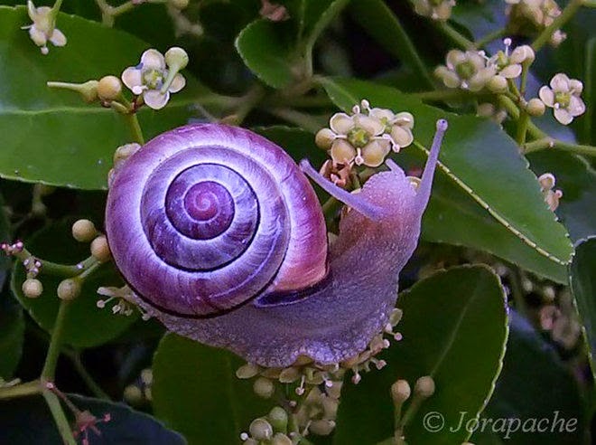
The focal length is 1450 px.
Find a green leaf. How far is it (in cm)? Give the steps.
Location: (476, 178)
Edges: (328, 79), (568, 260)
Size in pixels = √((568 - 328)² + (260 - 79)²) = 301 px
Physical size ≈ 2.9 cm
Depth = focal length · physical size / size in pixels = 1450 · 2.9 / 301 = 14.0 cm
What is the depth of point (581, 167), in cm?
15.8
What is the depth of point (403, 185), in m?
0.141
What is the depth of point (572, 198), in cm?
15.9
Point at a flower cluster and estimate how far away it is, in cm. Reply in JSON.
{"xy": [366, 135], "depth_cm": 13.6}
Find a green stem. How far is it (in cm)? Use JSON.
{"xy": [55, 342], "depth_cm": 14.5}
